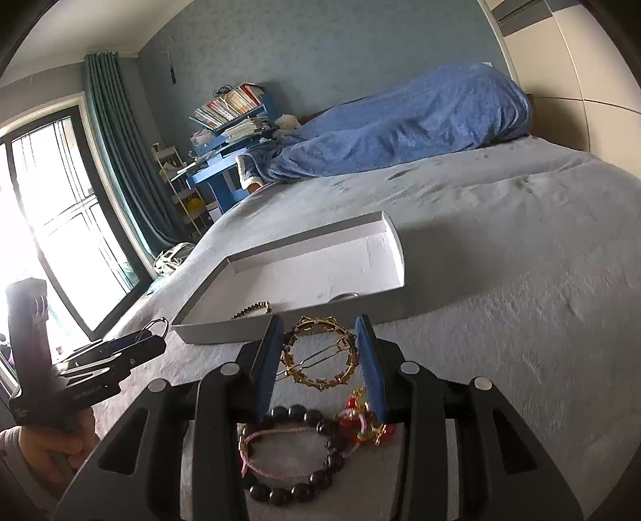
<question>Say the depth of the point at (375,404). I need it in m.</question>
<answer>Roughly 0.068 m.</answer>
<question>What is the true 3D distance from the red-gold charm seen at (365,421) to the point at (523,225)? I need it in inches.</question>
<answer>Roughly 12.3 in.</answer>
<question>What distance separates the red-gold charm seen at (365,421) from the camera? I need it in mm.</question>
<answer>Roughly 131 mm.</answer>
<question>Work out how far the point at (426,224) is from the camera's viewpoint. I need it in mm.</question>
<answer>Roughly 353 mm.</answer>
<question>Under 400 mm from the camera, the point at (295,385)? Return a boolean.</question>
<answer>True</answer>
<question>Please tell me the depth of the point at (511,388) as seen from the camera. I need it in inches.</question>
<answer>Roughly 4.3 in.</answer>
